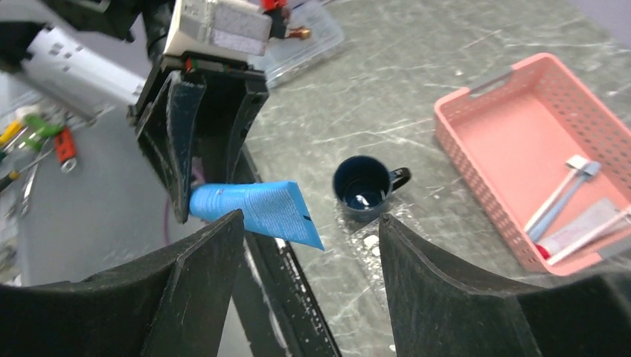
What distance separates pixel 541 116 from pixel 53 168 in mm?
1001

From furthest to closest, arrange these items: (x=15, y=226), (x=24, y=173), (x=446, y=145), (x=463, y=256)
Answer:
1. (x=24, y=173)
2. (x=15, y=226)
3. (x=446, y=145)
4. (x=463, y=256)

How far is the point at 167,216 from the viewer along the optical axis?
0.617 meters

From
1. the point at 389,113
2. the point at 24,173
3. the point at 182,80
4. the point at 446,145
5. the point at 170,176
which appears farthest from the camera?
the point at 24,173

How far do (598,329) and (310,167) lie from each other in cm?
57.3

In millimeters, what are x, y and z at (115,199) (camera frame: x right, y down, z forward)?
(-420, 46, 655)

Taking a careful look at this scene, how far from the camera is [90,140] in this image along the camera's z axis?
72.9cm

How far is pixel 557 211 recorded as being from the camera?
49.2cm

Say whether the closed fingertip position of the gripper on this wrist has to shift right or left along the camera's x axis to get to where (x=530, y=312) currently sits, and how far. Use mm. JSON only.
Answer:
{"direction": "right", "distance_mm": 35}

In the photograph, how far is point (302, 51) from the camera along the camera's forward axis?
67.7 centimetres

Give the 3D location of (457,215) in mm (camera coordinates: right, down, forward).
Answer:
(222, 62, 524)

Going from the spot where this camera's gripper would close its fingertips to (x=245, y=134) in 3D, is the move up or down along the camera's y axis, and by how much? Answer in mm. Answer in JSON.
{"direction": "up", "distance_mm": 54}

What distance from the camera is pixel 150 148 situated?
26.7cm

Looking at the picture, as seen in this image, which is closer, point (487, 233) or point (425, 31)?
point (487, 233)

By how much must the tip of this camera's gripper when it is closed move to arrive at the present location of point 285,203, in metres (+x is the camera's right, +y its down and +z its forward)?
(-0.015, -0.004, 0.034)

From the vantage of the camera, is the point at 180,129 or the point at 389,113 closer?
the point at 180,129

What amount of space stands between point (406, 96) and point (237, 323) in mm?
506

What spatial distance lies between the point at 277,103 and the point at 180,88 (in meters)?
0.475

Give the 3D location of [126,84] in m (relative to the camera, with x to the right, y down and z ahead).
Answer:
(-0.284, -0.135, 0.468)

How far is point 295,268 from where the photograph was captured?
21.24 inches

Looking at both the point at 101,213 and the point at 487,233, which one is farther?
the point at 101,213

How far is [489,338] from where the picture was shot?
0.182ft

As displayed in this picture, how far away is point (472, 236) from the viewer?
0.508 m

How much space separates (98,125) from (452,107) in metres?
0.762

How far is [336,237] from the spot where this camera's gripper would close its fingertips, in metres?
0.406

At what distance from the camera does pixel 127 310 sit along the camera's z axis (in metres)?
0.062

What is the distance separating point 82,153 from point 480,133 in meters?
0.830
